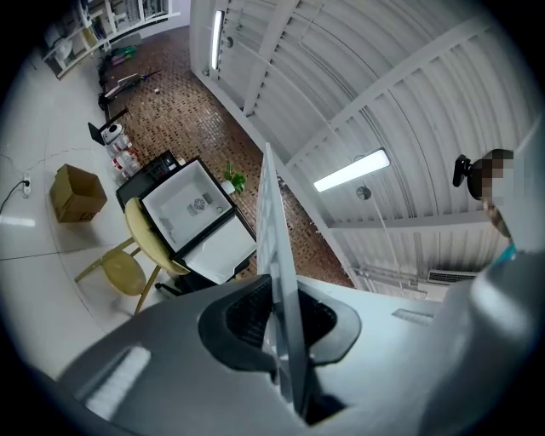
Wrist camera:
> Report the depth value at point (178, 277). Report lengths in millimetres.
approx. 973 millimetres
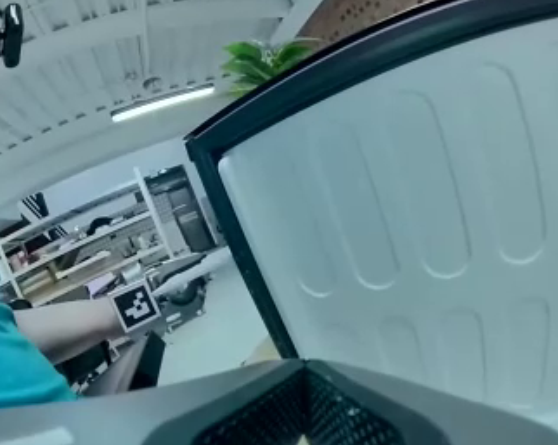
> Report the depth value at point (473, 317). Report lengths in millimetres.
approx. 186 millimetres
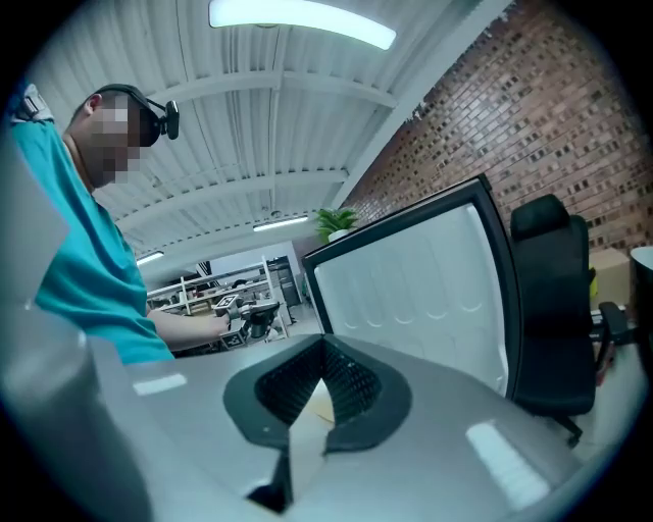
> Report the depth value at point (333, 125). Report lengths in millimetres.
approx. 1620 millimetres
